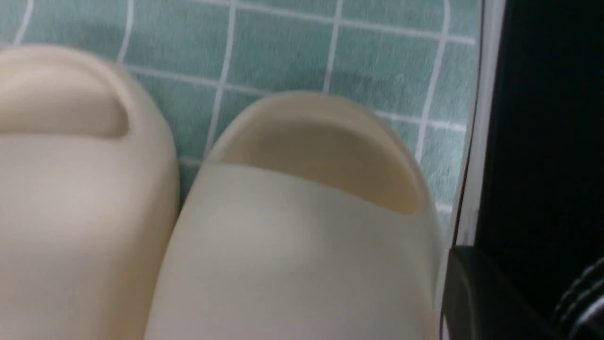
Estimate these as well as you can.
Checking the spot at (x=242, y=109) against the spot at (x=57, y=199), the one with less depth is the spot at (x=57, y=199).
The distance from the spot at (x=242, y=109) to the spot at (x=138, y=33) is 5.9 centimeters.
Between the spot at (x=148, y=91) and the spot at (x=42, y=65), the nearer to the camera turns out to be the spot at (x=42, y=65).
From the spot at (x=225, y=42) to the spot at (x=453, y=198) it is 12.7 centimeters.
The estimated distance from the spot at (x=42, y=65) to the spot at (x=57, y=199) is 5.9 centimeters.
